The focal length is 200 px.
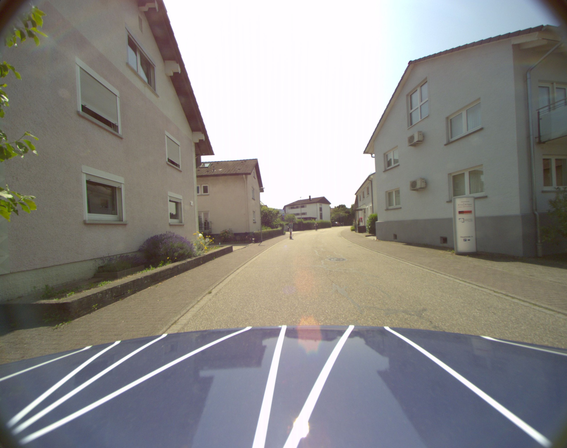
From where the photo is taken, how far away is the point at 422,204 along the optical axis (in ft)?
36.4

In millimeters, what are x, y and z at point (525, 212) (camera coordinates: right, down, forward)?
(8450, -464, 6992)

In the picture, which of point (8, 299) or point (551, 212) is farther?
point (551, 212)

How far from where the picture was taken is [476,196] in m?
8.76

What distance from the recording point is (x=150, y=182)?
7511 millimetres

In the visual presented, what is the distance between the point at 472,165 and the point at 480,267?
4525 mm

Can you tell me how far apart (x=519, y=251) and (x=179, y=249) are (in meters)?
11.9

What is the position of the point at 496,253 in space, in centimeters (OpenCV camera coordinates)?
(814, 104, 764)

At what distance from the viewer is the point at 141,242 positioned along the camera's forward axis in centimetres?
684

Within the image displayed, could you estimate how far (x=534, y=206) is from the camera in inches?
271

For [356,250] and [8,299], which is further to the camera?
[356,250]

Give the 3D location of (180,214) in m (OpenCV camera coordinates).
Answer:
(-5.08, -0.58, 9.72)

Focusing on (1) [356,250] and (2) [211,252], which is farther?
(1) [356,250]

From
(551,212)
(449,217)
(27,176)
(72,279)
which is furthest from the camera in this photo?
(449,217)

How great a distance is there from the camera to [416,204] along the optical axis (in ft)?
37.6

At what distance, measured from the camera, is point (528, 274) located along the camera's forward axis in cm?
576

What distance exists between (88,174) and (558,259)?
15.1 metres

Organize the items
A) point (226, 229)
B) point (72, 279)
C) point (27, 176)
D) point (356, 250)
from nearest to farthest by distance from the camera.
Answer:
point (27, 176), point (72, 279), point (356, 250), point (226, 229)

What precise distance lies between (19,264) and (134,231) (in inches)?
115

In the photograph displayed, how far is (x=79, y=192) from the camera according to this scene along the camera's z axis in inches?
189

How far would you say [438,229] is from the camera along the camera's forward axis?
10076 mm

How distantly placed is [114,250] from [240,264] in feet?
13.7

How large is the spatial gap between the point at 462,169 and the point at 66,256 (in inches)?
546
